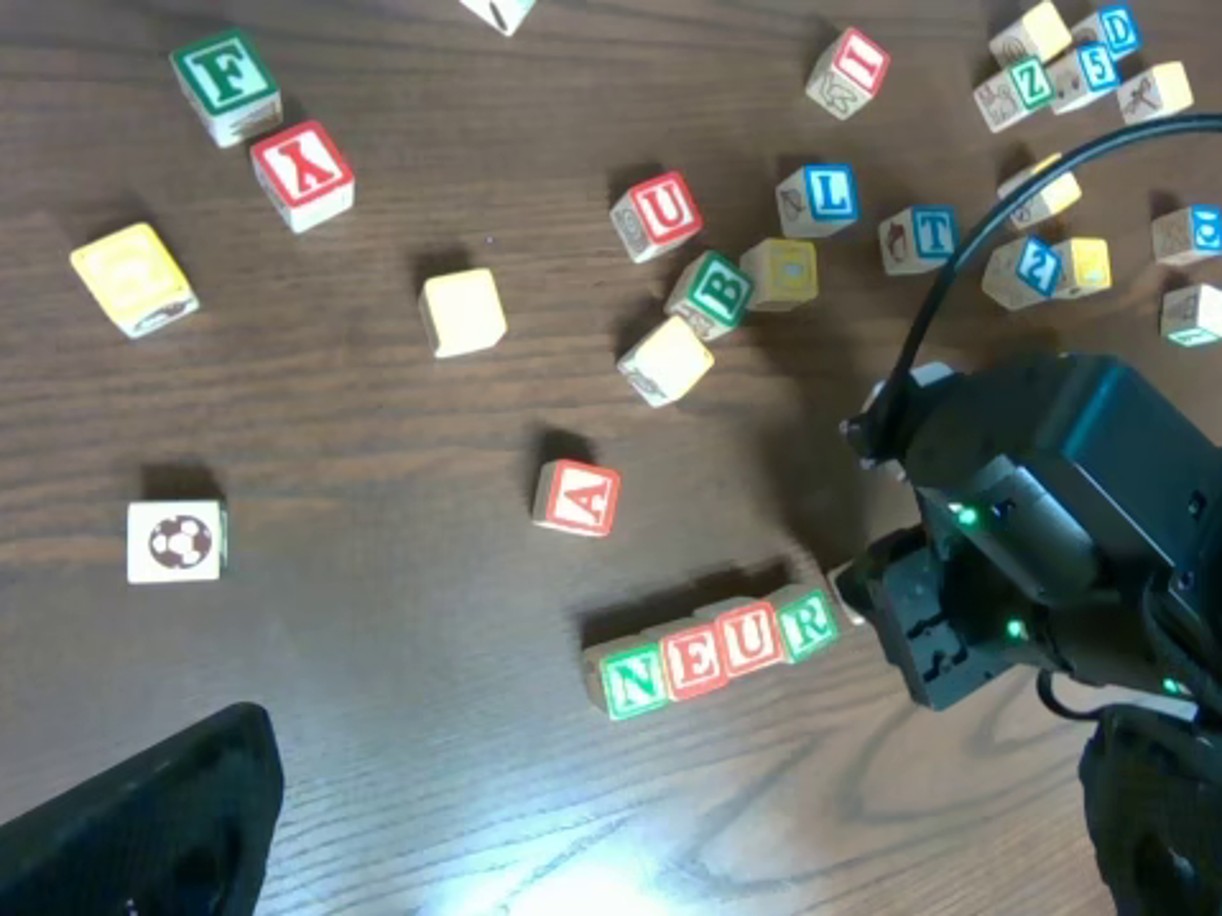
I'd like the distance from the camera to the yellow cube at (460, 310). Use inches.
Roughly 14.2in.
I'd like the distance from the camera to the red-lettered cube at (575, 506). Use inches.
Roughly 14.7in.
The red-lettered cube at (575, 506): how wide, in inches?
Roughly 1.4in.
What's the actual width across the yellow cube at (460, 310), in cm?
Roughly 3.2cm.
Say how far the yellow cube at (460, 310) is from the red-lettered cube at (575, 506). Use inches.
Roughly 3.9in.
